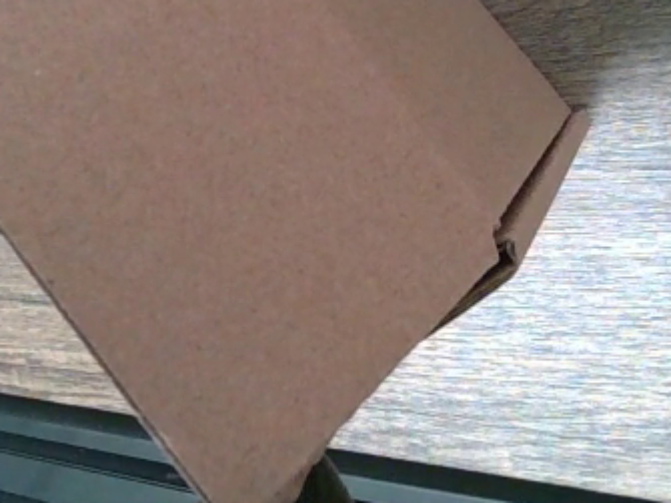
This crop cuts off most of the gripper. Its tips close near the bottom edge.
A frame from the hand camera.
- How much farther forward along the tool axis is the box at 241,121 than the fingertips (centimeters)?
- 1.2cm
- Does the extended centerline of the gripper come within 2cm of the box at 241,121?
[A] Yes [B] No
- [B] No
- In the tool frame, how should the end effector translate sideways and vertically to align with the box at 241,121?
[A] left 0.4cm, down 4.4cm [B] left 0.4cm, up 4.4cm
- [B] left 0.4cm, up 4.4cm
